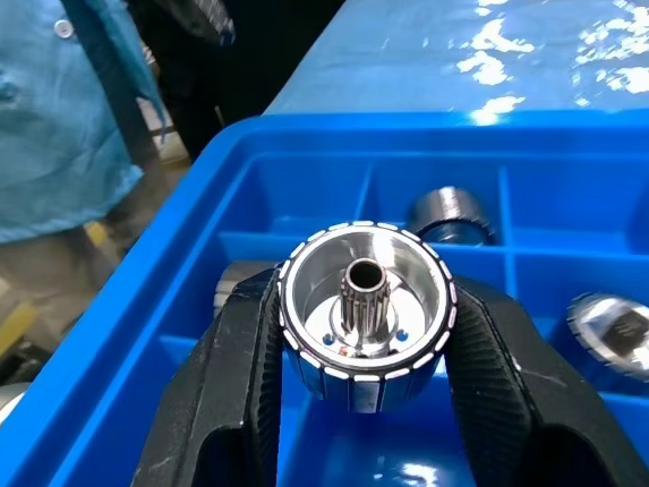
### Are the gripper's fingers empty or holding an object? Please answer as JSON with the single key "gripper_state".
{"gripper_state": "holding an object"}

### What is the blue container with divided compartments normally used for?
It is normally used to store and separate small parts or items.

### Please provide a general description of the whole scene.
Two black gripper fingers hold a round metal part with a splined central shaft above a blue compartmented tray. Other metal parts rest in the tray, and a shiny light-blue surface lies beyond it. A person in a blue garment is partly visible at the upper left.

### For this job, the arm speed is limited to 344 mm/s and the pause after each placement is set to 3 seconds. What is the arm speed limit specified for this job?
344 mm/s

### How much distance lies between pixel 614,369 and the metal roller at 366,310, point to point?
93 mm.

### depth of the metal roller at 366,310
80 mm.

